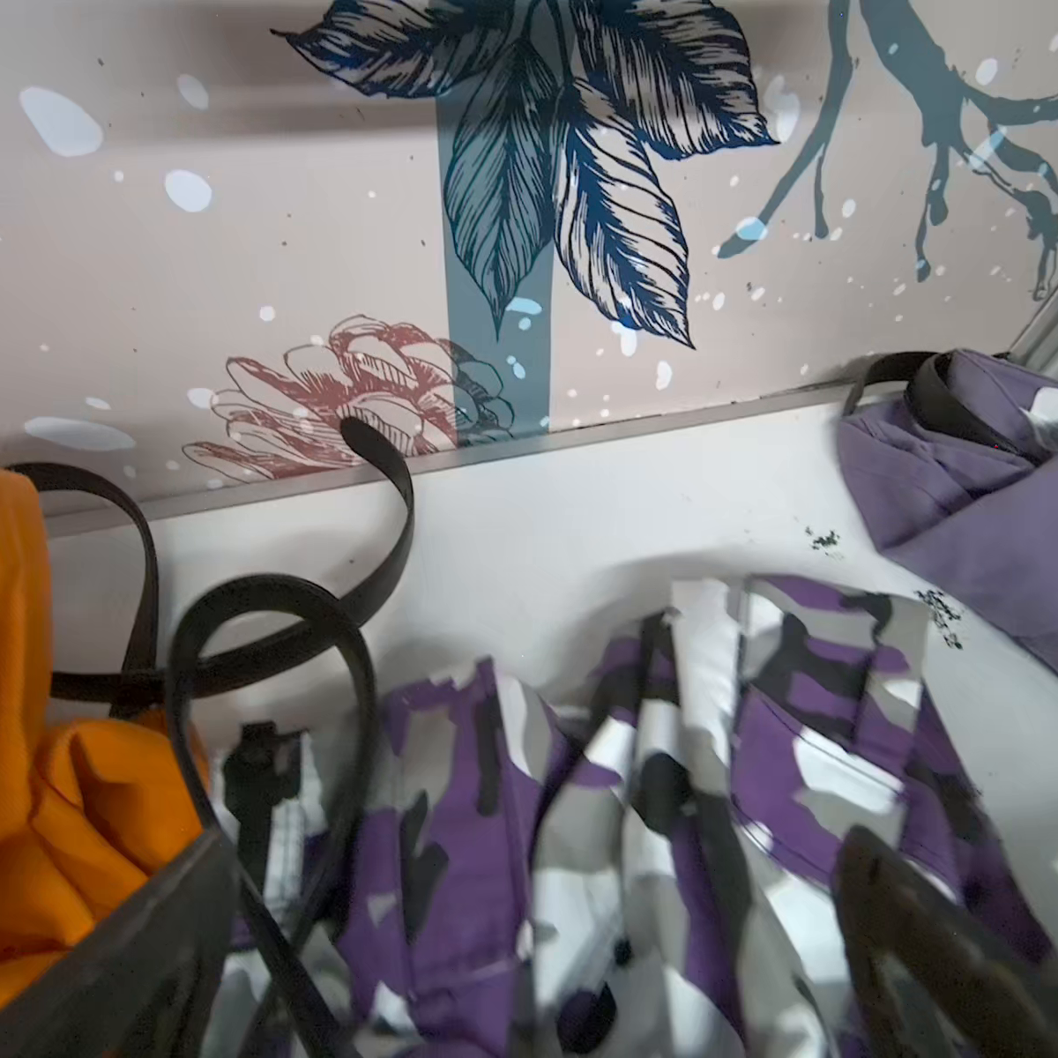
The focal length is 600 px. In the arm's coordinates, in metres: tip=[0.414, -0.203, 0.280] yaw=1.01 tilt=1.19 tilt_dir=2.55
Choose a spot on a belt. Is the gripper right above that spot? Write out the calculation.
Belt: at (402, 531)
Where the gripper would land: (494, 980)
Offset right in the picture ≈ -0.074 m
Offset up in the picture ≈ 0.248 m
Picture right, in the arm's axes = (cos(yaw), sin(yaw)) = (cos(1.01), sin(1.01)) = (0.532, 0.847)
Picture up, in the arm's axes = (-sin(yaw), cos(yaw)) = (-0.847, 0.532)
Move = offset right × picture right + offset up × picture up = -0.074 × (0.532, 0.847) + 0.248 × (-0.847, 0.532) = (-0.249, 0.069) m
New position = tip + move = (0.414, -0.203) + (-0.249, 0.069) = (0.165, -0.134) m
Distance to move = √((-0.249)² + 0.069²) = 0.258 m
Lined up (within 0.02 m)? 0.258 ≥ 0.02, so no
